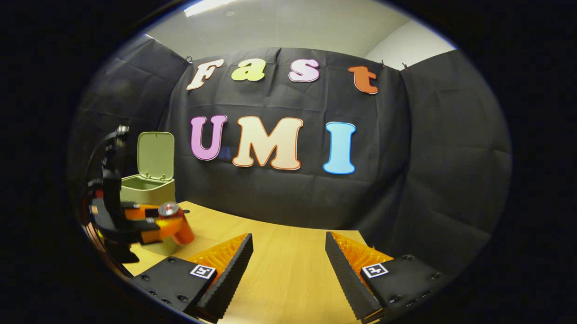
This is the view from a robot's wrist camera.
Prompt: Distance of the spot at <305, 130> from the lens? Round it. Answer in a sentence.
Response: The camera is separated from the spot at <305, 130> by 79 centimetres.

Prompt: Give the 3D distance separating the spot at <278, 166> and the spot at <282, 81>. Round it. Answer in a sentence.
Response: Between the spot at <278, 166> and the spot at <282, 81>, the distance is 61 centimetres.

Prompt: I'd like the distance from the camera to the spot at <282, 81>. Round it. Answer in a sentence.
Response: The spot at <282, 81> lies at roughly 82 centimetres from the camera.

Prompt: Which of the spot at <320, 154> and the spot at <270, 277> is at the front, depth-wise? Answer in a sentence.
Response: Of the spot at <320, 154> and the spot at <270, 277>, the one in front from the camera's view is the spot at <270, 277>.

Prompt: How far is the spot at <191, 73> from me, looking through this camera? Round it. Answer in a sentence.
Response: The picture puts the spot at <191, 73> at a depth of 89 centimetres.

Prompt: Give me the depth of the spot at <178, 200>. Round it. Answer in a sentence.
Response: As far as I can tell, the spot at <178, 200> is 88 centimetres from the camera.

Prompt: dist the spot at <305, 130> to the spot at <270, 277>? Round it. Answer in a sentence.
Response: The spot at <305, 130> and the spot at <270, 277> sit about 79 centimetres from each other.

